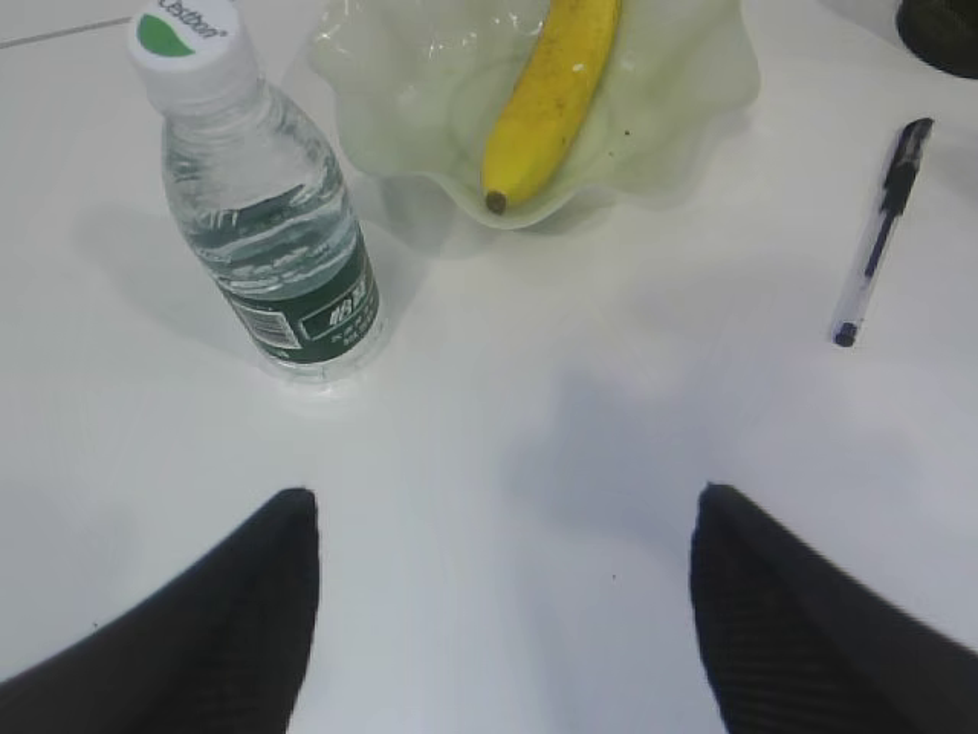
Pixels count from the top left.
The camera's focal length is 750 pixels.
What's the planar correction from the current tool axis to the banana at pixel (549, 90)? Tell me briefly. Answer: Shift 2.5 centimeters right and 5.4 centimeters up.
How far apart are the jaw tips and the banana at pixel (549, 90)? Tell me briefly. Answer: About 30.5 centimeters straight-line.
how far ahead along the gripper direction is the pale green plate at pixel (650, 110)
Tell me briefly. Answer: Around 33.2 centimeters to go.
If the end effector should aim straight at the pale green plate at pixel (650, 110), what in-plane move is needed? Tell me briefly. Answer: Shift 8.3 centimeters right and 4.2 centimeters up.
